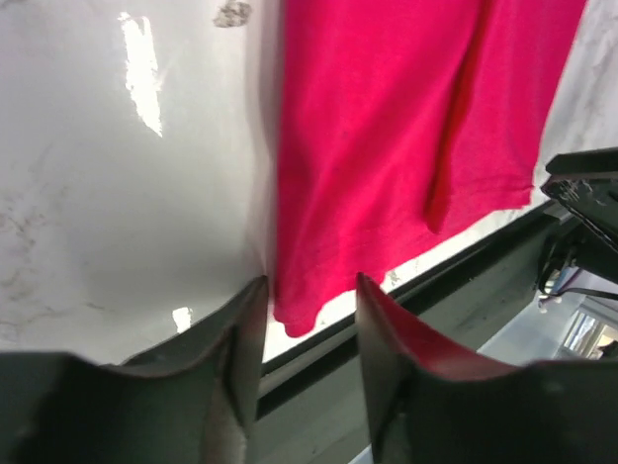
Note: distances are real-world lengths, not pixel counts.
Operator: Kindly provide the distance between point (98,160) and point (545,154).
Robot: Best guess: 30.7 cm.
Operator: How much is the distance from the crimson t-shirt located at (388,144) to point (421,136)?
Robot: It's about 2.9 cm.
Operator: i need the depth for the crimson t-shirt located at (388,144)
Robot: 15.2 cm.
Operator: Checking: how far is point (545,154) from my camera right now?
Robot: Roughly 29.2 cm from the viewpoint.
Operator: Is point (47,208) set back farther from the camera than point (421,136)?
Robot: No
